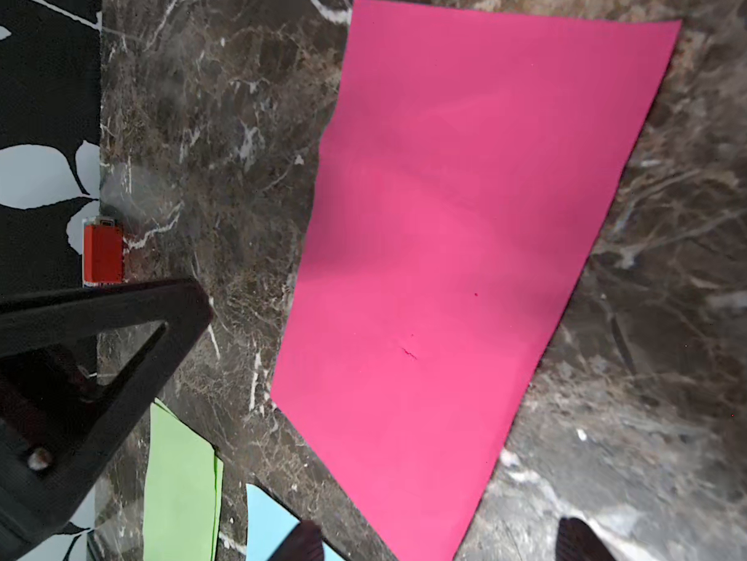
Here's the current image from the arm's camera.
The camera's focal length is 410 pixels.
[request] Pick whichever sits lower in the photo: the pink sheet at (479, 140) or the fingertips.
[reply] The fingertips
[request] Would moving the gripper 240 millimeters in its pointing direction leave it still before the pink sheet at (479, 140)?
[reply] Nope
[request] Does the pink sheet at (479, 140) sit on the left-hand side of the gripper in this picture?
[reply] Nope
